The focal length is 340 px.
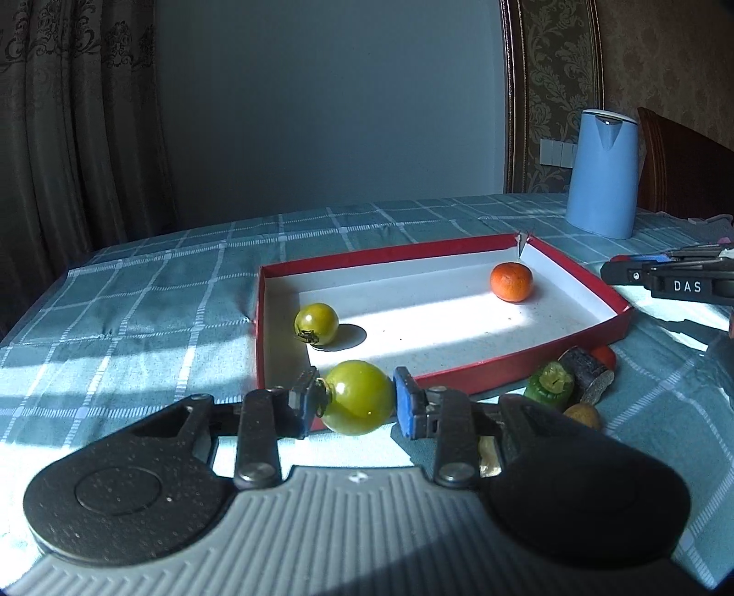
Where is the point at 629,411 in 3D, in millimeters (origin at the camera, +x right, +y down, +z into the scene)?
(192, 85, 173)

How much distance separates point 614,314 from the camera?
25.9cm

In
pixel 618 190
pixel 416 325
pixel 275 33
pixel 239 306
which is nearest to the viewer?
pixel 416 325

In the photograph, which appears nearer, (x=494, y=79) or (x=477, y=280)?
(x=477, y=280)

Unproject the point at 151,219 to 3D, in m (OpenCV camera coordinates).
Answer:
(-0.754, -0.260, 1.067)

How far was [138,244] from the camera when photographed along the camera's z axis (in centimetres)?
54.9

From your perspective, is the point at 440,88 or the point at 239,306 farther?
the point at 440,88

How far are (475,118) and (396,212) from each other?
689 mm

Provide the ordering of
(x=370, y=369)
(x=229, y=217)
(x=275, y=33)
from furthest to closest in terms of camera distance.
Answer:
1. (x=229, y=217)
2. (x=275, y=33)
3. (x=370, y=369)

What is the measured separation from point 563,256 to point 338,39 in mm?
1027

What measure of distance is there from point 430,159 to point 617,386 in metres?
1.042

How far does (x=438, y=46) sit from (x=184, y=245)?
3.300 ft

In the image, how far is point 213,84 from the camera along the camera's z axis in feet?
3.191

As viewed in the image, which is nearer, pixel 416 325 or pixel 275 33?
pixel 416 325

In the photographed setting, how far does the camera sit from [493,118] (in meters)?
1.006

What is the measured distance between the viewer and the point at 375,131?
1.064 metres

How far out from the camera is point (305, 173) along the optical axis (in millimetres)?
1139

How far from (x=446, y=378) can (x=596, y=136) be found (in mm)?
555

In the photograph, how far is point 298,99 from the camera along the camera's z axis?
101.3 cm

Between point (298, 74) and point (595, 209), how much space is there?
977 millimetres

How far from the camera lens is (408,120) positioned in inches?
40.92

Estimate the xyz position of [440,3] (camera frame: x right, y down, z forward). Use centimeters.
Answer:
(27.9, -97.1, 82.4)

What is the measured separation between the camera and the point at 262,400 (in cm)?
9.2
